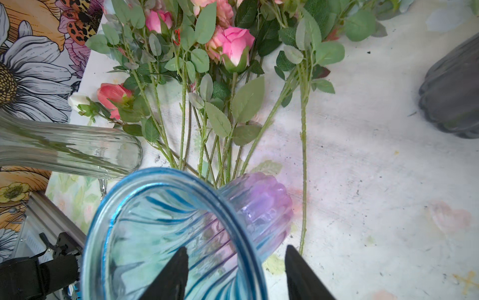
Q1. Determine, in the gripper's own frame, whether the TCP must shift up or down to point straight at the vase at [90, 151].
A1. down

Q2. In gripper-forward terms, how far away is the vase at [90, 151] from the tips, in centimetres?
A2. 20.6

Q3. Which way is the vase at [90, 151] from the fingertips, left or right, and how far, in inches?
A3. left by 10.2

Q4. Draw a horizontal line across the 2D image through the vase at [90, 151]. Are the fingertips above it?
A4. no

